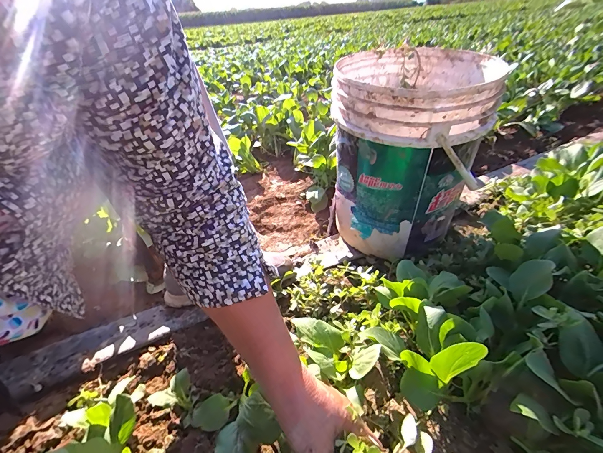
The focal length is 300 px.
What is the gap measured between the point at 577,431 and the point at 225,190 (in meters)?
0.39

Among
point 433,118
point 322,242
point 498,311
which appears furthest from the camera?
point 322,242

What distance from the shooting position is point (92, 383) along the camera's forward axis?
1.552ft

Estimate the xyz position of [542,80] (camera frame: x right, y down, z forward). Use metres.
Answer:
(1.160, -0.702, 1.430)

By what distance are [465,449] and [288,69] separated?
7.293 ft

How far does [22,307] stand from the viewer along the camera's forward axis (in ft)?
0.87

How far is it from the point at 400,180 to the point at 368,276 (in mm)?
181

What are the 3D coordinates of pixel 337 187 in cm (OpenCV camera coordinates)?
(7.9, -8.5, 64.9)

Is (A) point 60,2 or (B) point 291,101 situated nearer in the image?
(A) point 60,2

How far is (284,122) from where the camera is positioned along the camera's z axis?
3.748 ft

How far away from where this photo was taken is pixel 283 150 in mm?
1182

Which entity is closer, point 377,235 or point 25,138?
point 25,138

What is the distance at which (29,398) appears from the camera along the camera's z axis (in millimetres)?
447

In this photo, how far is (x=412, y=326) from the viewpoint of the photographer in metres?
0.47

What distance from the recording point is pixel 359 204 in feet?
1.99

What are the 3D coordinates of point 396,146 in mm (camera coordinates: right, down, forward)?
(153, -129, 482)

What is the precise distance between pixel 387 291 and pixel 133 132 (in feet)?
1.31

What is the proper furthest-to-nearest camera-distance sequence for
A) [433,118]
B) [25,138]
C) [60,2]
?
[433,118] → [25,138] → [60,2]

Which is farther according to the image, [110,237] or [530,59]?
[530,59]

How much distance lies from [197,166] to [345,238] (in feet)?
1.64

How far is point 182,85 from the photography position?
0.771 feet

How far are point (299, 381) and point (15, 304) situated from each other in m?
0.26

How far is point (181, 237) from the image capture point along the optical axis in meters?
0.29
